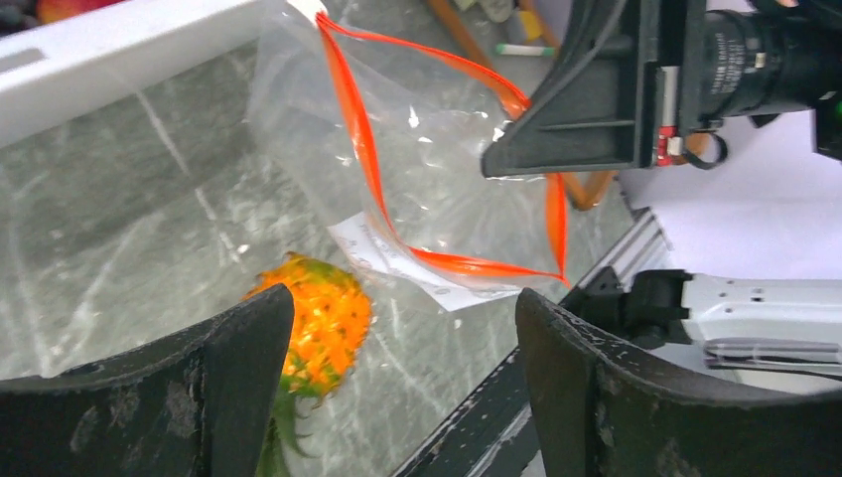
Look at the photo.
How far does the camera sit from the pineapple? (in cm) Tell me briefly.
It's 31.2 cm away.
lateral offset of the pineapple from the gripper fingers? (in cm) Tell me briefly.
From here, 5.9 cm to the left.
